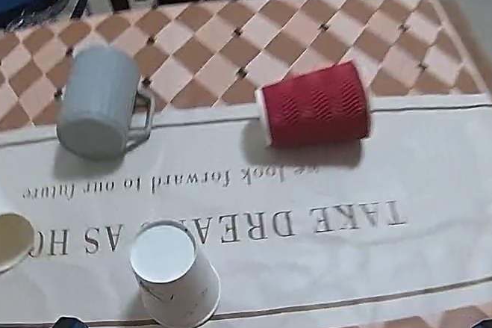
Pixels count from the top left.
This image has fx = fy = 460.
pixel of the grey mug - (99, 112)
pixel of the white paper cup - (176, 278)
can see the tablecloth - yep
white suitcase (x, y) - can't see any white suitcase
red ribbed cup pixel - (316, 112)
